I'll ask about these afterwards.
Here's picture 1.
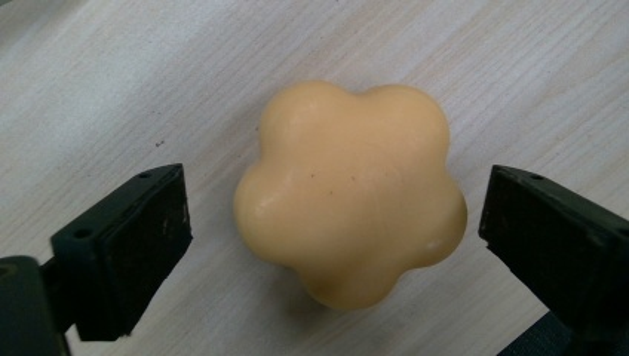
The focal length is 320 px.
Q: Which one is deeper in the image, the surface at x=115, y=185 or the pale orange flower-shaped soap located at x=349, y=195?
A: the surface at x=115, y=185
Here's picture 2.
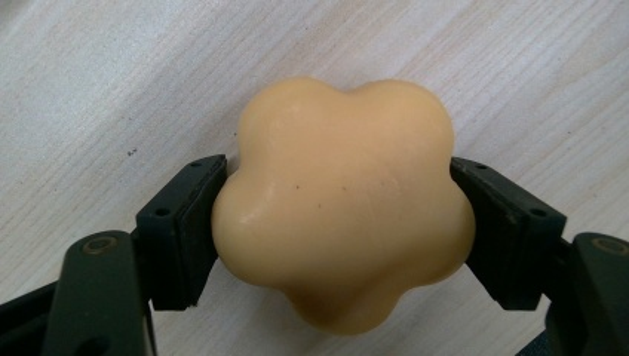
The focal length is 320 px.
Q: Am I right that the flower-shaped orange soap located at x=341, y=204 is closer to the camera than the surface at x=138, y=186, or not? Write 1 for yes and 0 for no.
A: 1
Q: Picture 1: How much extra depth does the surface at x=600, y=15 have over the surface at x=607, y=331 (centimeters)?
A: 5.2 centimeters
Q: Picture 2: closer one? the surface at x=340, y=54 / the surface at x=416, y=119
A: the surface at x=416, y=119
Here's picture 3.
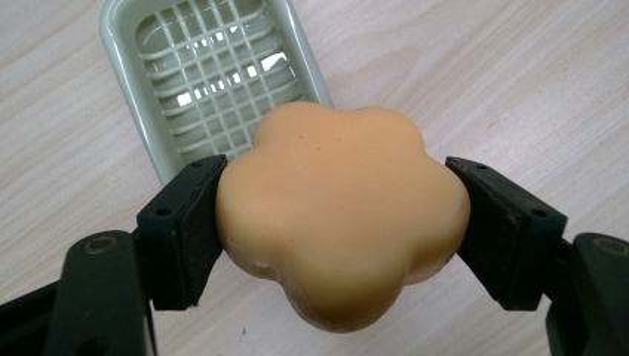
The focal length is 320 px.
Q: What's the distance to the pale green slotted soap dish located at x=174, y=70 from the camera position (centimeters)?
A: 16.9 centimeters
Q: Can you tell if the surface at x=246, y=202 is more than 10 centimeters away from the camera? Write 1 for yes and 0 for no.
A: 0
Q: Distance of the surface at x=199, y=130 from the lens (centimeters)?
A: 17.1 centimeters
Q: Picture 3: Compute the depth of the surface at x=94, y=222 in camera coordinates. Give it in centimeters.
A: 17.6 centimeters
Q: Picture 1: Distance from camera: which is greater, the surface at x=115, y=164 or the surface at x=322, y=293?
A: the surface at x=115, y=164
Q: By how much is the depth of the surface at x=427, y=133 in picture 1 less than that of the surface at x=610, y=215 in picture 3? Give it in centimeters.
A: 9.9 centimeters
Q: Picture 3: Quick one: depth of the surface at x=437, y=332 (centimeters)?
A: 18.0 centimeters
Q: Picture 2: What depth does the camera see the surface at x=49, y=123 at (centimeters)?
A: 9.6 centimeters
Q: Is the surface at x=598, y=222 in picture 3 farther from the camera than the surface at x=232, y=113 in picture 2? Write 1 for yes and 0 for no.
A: 1
